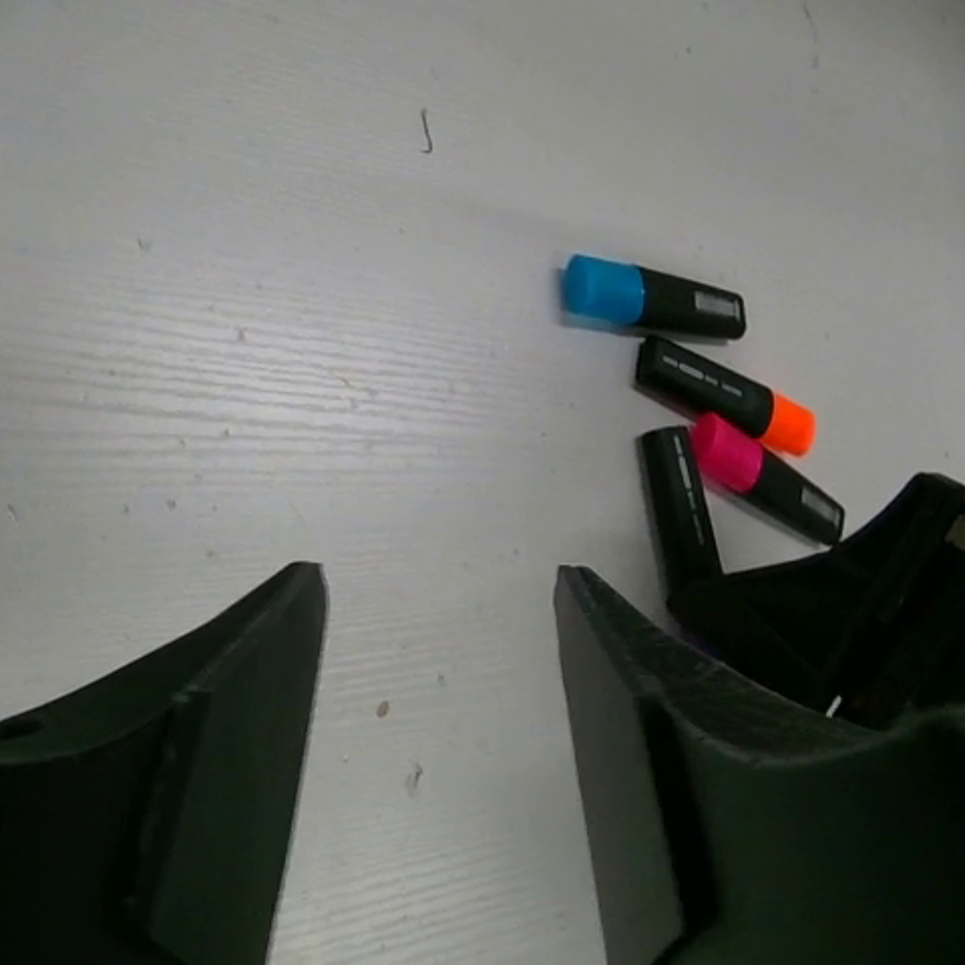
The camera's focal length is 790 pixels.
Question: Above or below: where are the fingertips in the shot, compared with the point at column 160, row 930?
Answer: The fingertips appear above the point at column 160, row 930 in the shot.

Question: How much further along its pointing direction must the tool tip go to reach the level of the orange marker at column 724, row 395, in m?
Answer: About 0.18 meters, forward only.

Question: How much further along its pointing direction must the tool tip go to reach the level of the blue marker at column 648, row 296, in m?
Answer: About 0.20 meters, forward only.

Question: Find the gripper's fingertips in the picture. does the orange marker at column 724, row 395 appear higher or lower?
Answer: The orange marker at column 724, row 395 is higher in the picture.

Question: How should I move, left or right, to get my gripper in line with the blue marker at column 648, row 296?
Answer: Right, as far as I can tell.

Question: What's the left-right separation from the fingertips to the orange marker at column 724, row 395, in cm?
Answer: It comes to 12 centimeters right.

